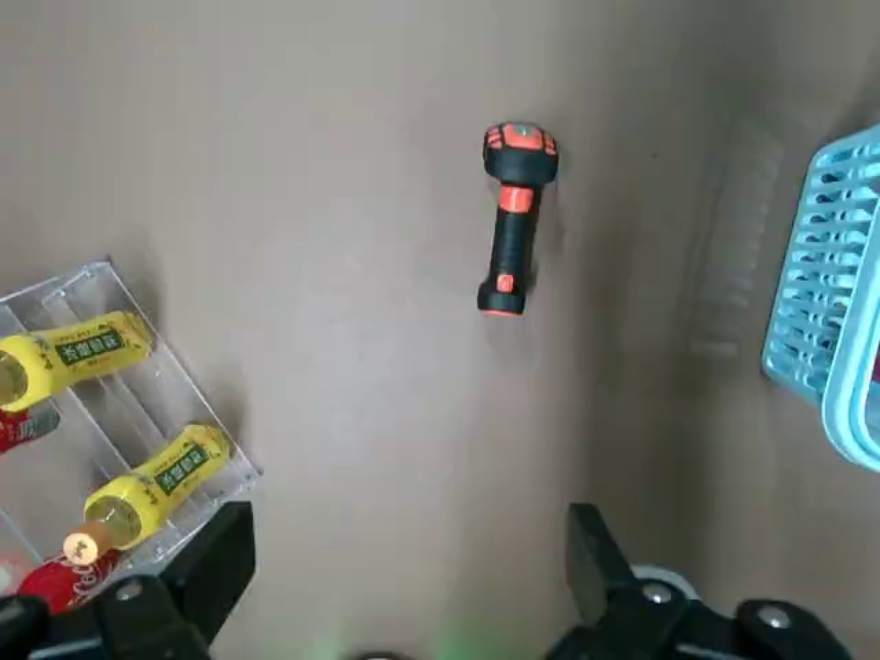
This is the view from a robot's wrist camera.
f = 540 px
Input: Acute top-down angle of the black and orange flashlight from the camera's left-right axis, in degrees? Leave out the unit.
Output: 89
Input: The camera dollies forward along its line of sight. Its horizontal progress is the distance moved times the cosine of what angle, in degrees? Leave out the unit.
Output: 80
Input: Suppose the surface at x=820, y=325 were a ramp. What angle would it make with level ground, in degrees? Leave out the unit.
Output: 84
